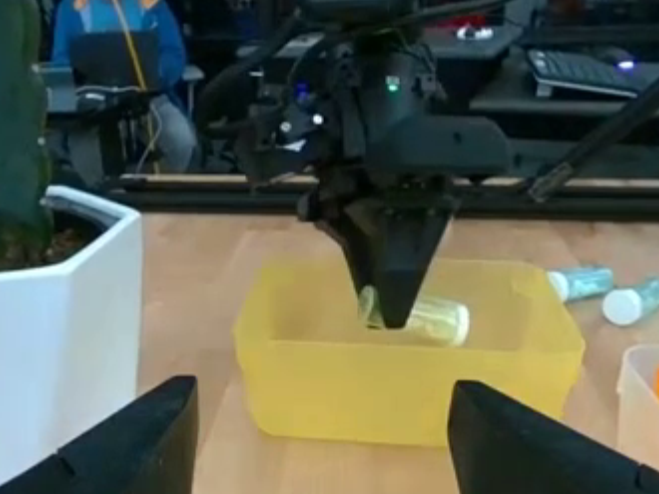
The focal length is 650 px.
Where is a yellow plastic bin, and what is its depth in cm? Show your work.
Pixel: (352, 383)
Endpoints: (236, 349), (581, 355)
Apparent size = √((581 - 236)² + (355 - 349)²) = 345 px
Real size ≈ 18.0 cm
Depth = focal length · real size / apparent size = 650 · 18.0 / 345 = 33.9 cm
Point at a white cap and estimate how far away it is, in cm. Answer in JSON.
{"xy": [624, 303], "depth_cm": 48.2}
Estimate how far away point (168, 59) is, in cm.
241.1
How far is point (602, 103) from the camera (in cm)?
100.1
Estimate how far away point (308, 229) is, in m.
0.716
